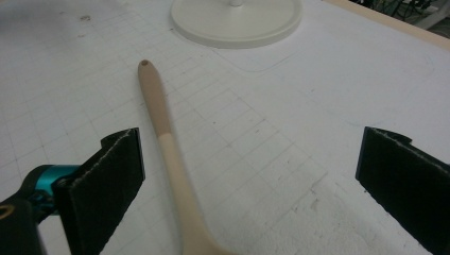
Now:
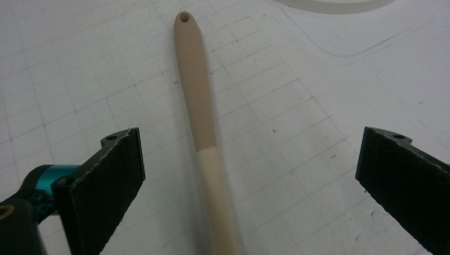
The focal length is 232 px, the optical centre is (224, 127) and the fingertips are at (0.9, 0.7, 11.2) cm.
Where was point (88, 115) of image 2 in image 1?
[77, 134]
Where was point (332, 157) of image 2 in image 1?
[256, 132]
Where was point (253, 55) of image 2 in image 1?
[195, 80]
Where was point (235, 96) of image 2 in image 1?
[184, 105]
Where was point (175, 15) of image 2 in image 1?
[138, 63]
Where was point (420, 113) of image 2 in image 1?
[313, 96]
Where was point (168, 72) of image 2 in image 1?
[136, 99]
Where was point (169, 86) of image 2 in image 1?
[137, 107]
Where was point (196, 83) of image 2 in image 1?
[155, 100]
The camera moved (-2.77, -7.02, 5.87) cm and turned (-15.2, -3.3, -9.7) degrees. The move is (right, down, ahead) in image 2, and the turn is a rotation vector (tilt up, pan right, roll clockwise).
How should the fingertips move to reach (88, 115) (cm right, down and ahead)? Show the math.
Match in image 1: (77, 134)
Lens distortion: small
Corrected for the turn = (77, 134) rotated by (15.2, 3.3, 9.7) degrees = (96, 48)
Disparity in y = 48 - 115 = -67 px
Pixels from centre = 48 - 127 = -79 px
Depth = (focal length * move down - pixels from centre * move ahead) / disparity = (232 * (-7.02) - (-79) * 5.87) / (-67) = (-1628.64 - (-463.73)) / (-67) = -1164.91 / (-67) = 17.4 cm
Right of the camera = (x - centre x) * depth / focal length = (88 - 224) * 17.4 / 232 = -10.2 cm
Down from the camera = (y - centre y) * depth / focal length = (115 - 127) * 17.4 / 232 = -0.9 cm
From the fingertips = (right, down, depth) - fingertips = (-10.2, -0.9, 17.4) - (0.9, 0.7, 11.2) = (-11.1, -1.6, 6.2) cm
Between the fingers? no
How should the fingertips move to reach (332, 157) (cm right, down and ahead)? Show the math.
Match in image 1: (256, 132)
Lens distortion: small
Corrected for the turn = (256, 132) rotated by (15.2, 3.3, 9.7) degrees = (275, 76)
Disparity in y = 76 - 157 = -81 px
Pixels from centre = 76 - 127 = -51 px
Depth = (focal length * move down - pixels from centre * move ahead) / disparity = (232 * (-7.02) - (-51) * 5.87) / (-81) = (-1628.64 - (-299.37)) / (-81) = -1329.27 / (-81) = 16.4 cm
Right of the camera = (x - centre x) * depth / focal length = (332 - 224) * 16.4 / 232 = 7.6 cm
Down from the camera = (y - centre y) * depth / focal length = (157 - 127) * 16.4 / 232 = 2.1 cm
From the fingertips = (right, down, depth) - fingertips = (7.6, 2.1, 16.4) - (0.9, 0.7, 11.2) = (6.7, 1.4, 5.2) cm
Between the fingers? no
